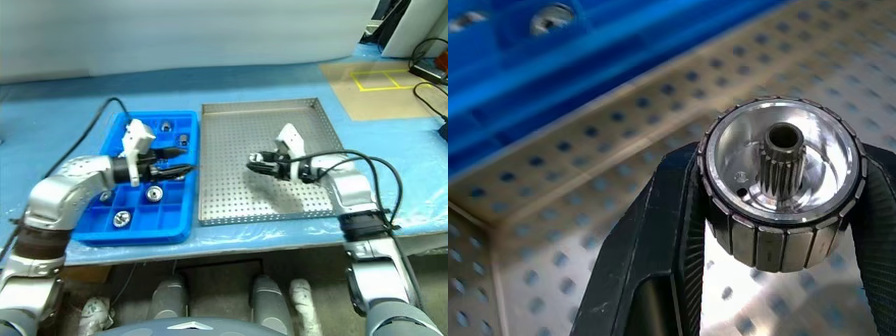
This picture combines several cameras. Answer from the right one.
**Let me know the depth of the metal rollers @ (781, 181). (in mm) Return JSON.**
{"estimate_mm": 80}

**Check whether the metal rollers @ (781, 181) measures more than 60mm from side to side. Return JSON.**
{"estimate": false}

